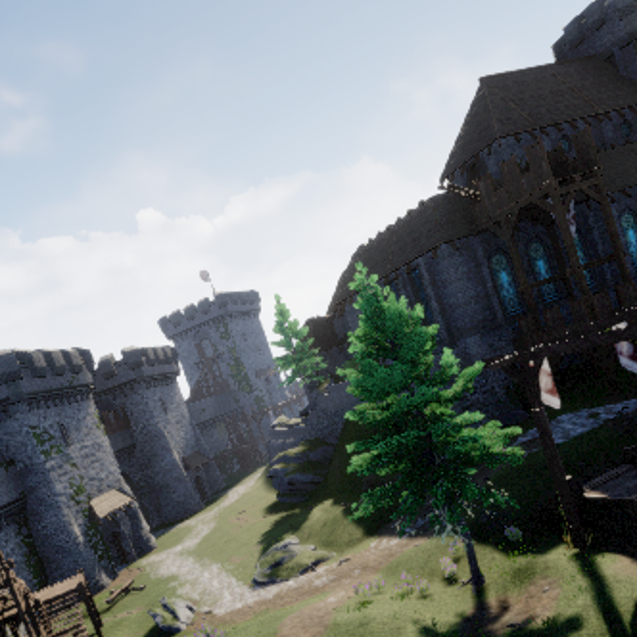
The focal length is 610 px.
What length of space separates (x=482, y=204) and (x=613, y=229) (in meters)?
7.01

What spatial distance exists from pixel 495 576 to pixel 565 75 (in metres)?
42.8

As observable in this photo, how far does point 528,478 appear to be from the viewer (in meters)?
25.5

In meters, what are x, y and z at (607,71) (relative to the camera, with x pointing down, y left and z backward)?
(-18.15, -22.01, -52.21)

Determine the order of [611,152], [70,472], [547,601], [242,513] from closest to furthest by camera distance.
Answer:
1. [547,601]
2. [70,472]
3. [611,152]
4. [242,513]

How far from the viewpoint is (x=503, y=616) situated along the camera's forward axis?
16814 millimetres

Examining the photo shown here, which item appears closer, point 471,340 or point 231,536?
point 471,340

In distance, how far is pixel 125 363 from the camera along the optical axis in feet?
193

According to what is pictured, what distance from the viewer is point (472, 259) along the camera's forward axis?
38413mm

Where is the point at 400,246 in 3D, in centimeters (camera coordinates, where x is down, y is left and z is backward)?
(-435, -533, -4250)

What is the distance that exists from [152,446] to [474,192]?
124 feet

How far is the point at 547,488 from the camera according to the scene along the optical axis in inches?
964

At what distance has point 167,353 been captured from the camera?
217 feet

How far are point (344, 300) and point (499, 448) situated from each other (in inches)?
1216

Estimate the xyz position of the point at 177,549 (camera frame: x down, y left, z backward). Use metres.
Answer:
(17.63, 10.73, -43.86)

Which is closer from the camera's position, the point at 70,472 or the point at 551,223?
the point at 551,223

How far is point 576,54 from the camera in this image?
55.3 metres

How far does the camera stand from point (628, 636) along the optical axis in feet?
44.6

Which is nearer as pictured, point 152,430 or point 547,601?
point 547,601

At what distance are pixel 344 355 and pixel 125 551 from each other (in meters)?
27.3

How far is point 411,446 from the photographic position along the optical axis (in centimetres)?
1850

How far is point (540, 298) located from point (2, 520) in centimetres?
3592

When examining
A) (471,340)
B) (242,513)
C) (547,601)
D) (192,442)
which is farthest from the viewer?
(192,442)
